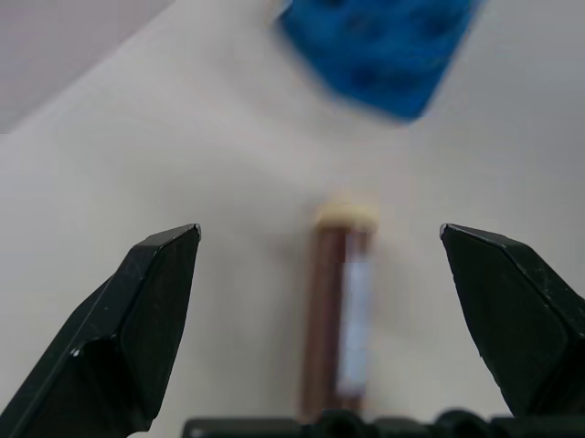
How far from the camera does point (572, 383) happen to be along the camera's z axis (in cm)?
6.2

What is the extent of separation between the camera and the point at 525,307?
0.226 ft

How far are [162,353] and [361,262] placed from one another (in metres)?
0.102

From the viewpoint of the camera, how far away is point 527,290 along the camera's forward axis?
0.224 feet

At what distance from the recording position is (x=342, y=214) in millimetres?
164

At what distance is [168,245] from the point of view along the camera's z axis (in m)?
0.079

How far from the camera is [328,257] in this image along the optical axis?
0.532 ft

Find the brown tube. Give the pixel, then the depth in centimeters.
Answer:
(341, 328), 14.9 centimeters

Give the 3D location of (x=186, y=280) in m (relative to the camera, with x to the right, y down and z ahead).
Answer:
(-0.026, 0.015, 0.090)

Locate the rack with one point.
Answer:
(380, 46)

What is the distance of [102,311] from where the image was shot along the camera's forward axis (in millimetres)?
62

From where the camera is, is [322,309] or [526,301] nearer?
[526,301]

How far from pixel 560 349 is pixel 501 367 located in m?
0.019

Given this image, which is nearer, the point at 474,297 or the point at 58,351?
the point at 58,351

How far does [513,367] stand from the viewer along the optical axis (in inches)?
2.89

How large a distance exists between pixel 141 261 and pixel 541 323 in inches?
3.00

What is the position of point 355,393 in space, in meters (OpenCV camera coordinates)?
(0.025, 0.069, 0.142)

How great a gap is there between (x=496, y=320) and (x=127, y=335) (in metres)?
0.075
